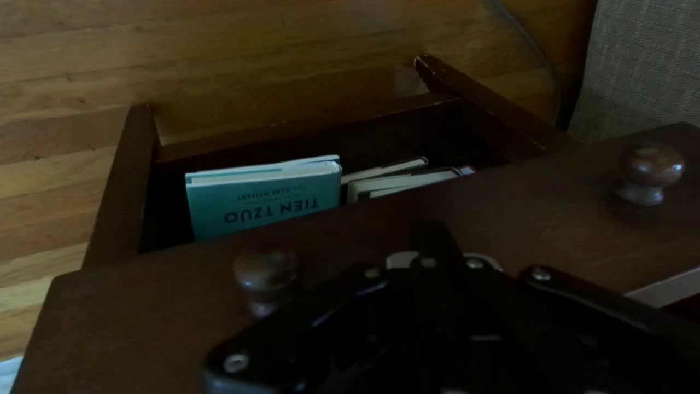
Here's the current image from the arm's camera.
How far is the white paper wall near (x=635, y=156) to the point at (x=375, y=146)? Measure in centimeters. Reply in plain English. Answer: I can't answer that: there isn't a white paper wall in the photo.
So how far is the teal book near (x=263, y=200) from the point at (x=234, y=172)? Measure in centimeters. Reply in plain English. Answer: Taking depth into account, the teal book near (x=263, y=200) and the point at (x=234, y=172) are 4.2 cm apart.
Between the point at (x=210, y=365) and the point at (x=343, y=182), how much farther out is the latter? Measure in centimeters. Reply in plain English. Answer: The offset in depth of the point at (x=343, y=182) relative to the point at (x=210, y=365) is 41.5 cm.
